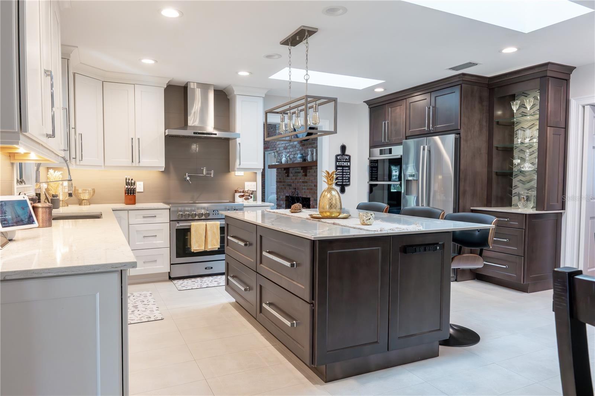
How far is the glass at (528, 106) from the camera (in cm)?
494.8
